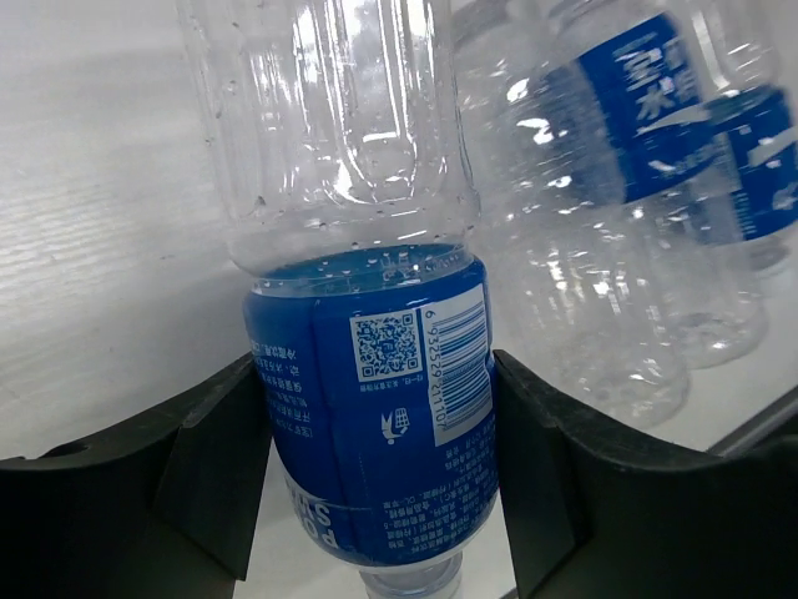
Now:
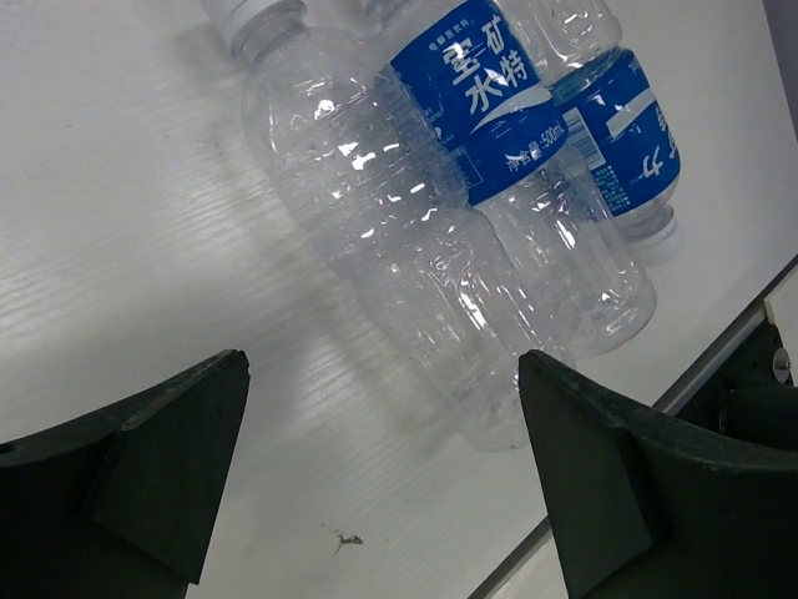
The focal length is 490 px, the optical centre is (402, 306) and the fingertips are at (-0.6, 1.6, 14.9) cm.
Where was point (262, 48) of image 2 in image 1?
[467, 32]
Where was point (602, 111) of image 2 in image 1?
[747, 140]
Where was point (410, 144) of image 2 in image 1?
[579, 137]
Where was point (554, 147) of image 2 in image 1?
[704, 164]
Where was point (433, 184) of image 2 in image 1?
[591, 177]
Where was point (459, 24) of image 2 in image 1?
[647, 35]
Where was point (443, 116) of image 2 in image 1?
[611, 118]
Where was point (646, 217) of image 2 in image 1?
[761, 250]
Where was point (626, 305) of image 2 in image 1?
[736, 327]
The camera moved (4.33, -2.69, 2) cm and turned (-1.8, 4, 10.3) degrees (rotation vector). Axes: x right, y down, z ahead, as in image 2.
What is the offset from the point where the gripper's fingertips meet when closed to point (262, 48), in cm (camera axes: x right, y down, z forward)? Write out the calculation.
Same point in image 1: (467, 32)
Lens distortion: small
With the camera's turn undone = (467, 32) rotated by (1.8, -4, -10.3) degrees = (381, 8)
Shift in x = 381 - 262 = 119 px
Pixels from centre = 381 - 402 = -21 px
Depth = (focal length · move right - pixels from centre · move ahead) / shift = (490 · 4.33 - (-21) · 2) / 119 = (2121.7 - (-42)) / 119 = 2163.7 / 119 = 18.2 cm
Right of the camera ≈ -5.3 cm
Down from the camera ≈ -9.7 cm
From the fingertips = (right, down, depth) - fingertips = (-5.3, -9.7, 18.2) - (-0.6, 1.6, 14.9) = (-4.7, -11.3, 3.3) cm
Between the fingers? no
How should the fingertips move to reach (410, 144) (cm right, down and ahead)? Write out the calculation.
Same point in image 1: (579, 137)
Lens distortion: small
With the camera's turn undone = (579, 137) rotated by (1.8, -4, -10.3) degrees = (509, 97)
Shift in x = 509 - 410 = 99 px
Pixels from centre = 509 - 402 = 107 px
Depth = (focal length · move right - pixels from centre · move ahead) / shift = (490 · 4.33 - 107 · 2) / 99 = (2121.7 - 214) / 99 = 1907.7 / 99 = 19.3 cm
Right of the camera = (x - centre x) · depth / focal length = (410 - 402) · 19.3 / 490 = 0.3 cm
Down from the camera = (y - centre y) · depth / focal length = (144 - 306) · 19.3 / 490 = -6.4 cm
From the fingertips = (right, down, depth) - fingertips = (0.3, -6.4, 19.3) - (-0.6, 1.6, 14.9) = (0.9, -8.0, 4.4) cm
Between the fingers? no
